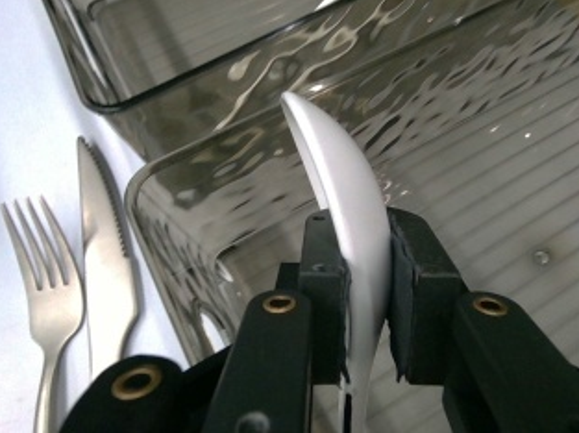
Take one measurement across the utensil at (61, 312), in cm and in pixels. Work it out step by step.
Physical span ≈ 2.3 cm
Endpoints: (30, 317), (82, 309)
Span in pixels = √((82 − 30)² + (317 − 309)²) = 53 px
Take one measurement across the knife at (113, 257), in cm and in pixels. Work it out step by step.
Physical span ≈ 2.1 cm
Endpoints: (85, 259), (129, 256)
Span in pixels = √((129 − 85)² + (259 − 256)²) = 44 px
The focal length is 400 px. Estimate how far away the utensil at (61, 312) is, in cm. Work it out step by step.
Distance from the camera = focal length × physical span / span in pixels = 400 × 2.3 / 53 = 17.4 cm
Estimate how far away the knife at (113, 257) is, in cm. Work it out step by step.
Distance from the camera = focal length × physical span / span in pixels = 400 × 2.1 / 44 = 19.1 cm
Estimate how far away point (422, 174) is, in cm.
19.2
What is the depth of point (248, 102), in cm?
14.5
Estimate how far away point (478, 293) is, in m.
0.072
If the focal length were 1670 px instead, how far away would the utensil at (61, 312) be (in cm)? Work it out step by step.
Distance from the camera = focal length × physical span / span in pixels = 1670 × 2.3 / 53 = 72.5 cm
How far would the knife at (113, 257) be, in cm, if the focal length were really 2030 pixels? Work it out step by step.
Distance from the camera = focal length × physical span / span in pixels = 2030 × 2.1 / 44 = 96.9 cm
